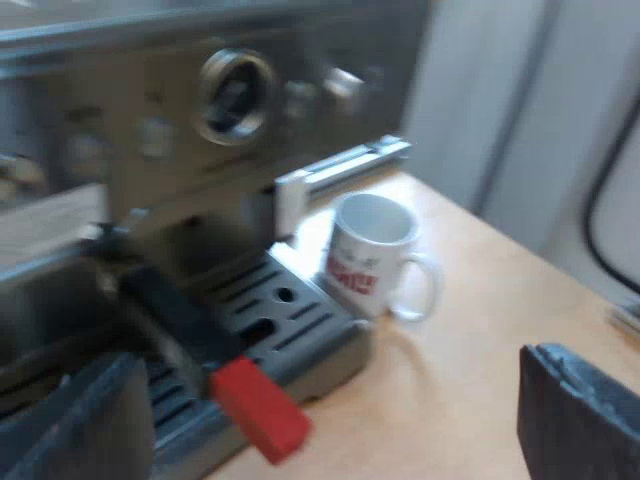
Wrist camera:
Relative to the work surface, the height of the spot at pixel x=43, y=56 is 31.6 centimeters.
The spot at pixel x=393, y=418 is 0.0 centimeters above the work surface.
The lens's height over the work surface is 40.8 centimeters.
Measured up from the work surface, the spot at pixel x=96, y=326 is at 5.8 centimeters.
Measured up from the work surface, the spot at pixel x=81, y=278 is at 10.6 centimeters.
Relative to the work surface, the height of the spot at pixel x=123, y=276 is 20.0 centimeters.
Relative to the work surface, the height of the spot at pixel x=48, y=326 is 7.6 centimeters.
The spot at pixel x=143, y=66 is 30.6 centimeters above the work surface.
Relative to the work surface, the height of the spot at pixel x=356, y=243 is 8.9 centimeters.
